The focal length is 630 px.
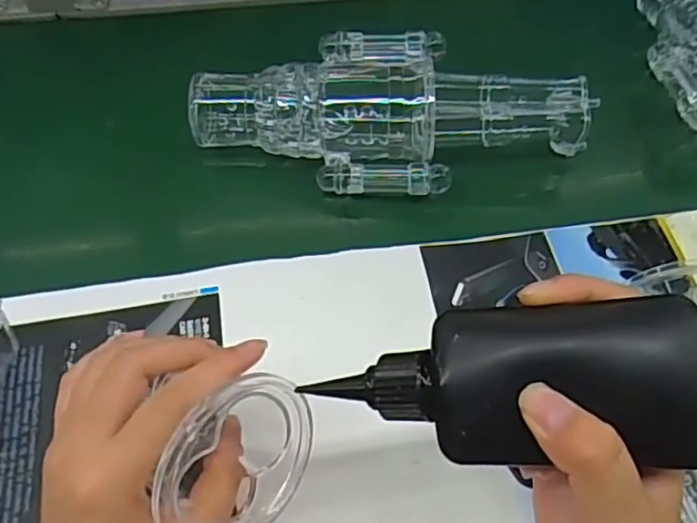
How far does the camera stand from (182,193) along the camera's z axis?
92.4cm

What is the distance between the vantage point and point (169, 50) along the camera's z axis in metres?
0.813

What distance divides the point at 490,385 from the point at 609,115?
0.475m

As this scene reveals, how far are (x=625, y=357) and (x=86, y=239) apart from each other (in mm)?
831

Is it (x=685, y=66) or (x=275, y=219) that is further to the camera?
(x=275, y=219)

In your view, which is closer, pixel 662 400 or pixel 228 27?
pixel 662 400

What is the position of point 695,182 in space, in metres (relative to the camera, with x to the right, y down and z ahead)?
(0.319, -0.072, 0.567)

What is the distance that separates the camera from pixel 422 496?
0.335 metres

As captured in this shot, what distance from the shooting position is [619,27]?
610mm

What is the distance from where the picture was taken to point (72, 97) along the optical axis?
31.29 inches

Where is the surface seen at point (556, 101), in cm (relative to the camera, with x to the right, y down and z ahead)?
(16.1, -12.3, 48.1)

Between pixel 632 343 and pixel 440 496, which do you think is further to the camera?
pixel 440 496

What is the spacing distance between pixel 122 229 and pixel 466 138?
1.946ft

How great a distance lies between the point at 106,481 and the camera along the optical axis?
0.239m

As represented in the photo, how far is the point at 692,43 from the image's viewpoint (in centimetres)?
52.4

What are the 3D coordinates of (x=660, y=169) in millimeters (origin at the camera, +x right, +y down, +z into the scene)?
(275, -81, 545)

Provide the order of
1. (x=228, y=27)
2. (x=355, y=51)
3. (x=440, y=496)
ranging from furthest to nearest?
(x=228, y=27) → (x=355, y=51) → (x=440, y=496)

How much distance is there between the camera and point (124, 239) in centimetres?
92.2

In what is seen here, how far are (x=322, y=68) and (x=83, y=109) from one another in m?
0.478

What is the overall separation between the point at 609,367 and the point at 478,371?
4.3 cm

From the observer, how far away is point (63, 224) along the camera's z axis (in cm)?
86.7

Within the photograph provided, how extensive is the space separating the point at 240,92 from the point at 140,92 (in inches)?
16.88

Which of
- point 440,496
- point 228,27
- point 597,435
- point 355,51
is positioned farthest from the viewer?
point 228,27
